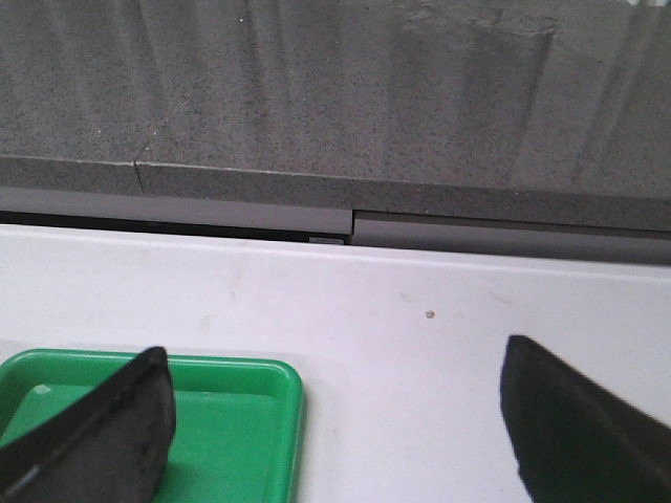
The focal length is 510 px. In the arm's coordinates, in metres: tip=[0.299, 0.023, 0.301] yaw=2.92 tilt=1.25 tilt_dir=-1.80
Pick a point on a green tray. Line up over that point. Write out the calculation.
Green tray: pixel (234, 451)
Spot straight below the gripper: below the image
Offset right in the image ≈ -0.080 m
Offset up in the image ≈ 0.141 m
Image right, in the arm's axes = (cos(yaw), sin(yaw)) = (cos(2.92), sin(2.92)) = (-0.976, 0.220)
Image up, in the arm's axes = (-sin(yaw), cos(yaw)) = (-0.220, -0.976)
Move = offset right · image right + offset up · image up = -0.080 · (-0.976, 0.220) + 0.141 · (-0.220, -0.976) = (0.047, -0.155) m
Target = tip + move = (0.299, 0.023) + (0.047, -0.155) = (0.346, -0.132) m
Distance to move = √(0.047² + (-0.155)²) = 0.162 m
Lined up before the move (within 0.02 m)? 0.162 ≥ 0.02, so no
